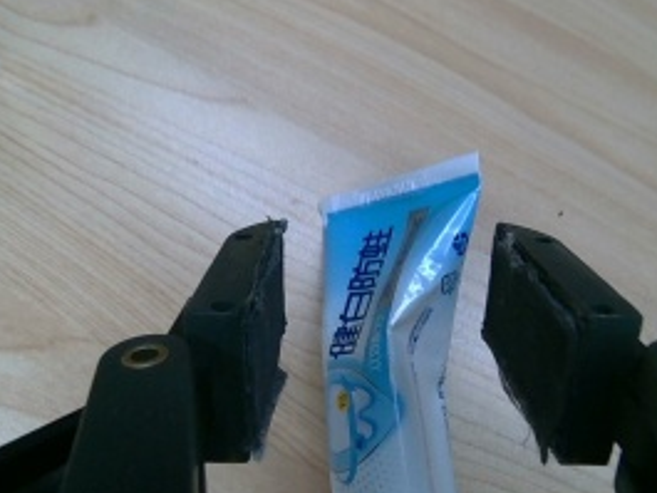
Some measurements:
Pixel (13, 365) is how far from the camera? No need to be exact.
Close to 0.16 m.
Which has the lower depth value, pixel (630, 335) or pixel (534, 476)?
Pixel (630, 335) is closer to the camera.
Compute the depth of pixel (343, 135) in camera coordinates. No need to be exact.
Roughly 0.19 m.
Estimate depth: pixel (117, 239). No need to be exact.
About 0.17 m from the camera.
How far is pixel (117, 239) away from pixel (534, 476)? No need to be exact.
The distance is about 0.15 m.
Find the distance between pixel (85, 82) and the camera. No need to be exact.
The depth is 0.19 m.
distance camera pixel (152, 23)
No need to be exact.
It's about 0.20 m away.
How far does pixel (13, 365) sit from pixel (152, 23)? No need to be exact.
~0.13 m
